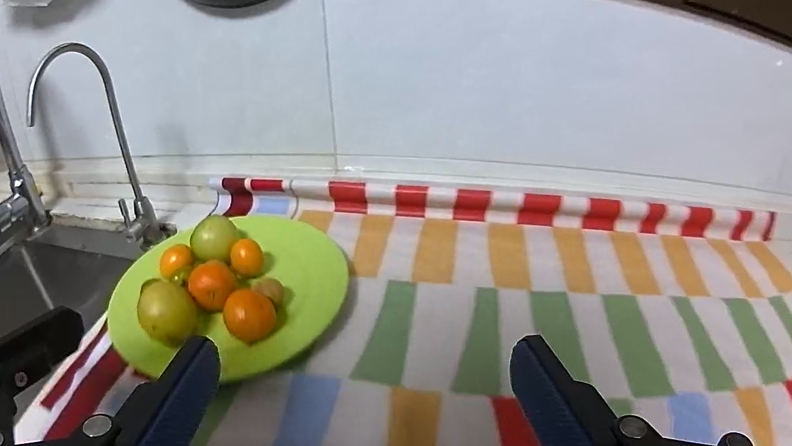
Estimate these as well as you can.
Question: If this scene were split into depth-ordered layers for compositing, would the layer for the large orange located at column 247, row 312 sit below the layer for the curved faucet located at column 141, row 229?
Answer: no

Question: Judging sizes from this photo as if everything were the same distance away, would you overestimate or underestimate the size of the large orange located at column 247, row 312 relative to the curved faucet?
Answer: overestimate

Question: Treated as a south-up map, would the curved faucet lie to the south of the large orange located at column 247, row 312?
Answer: yes

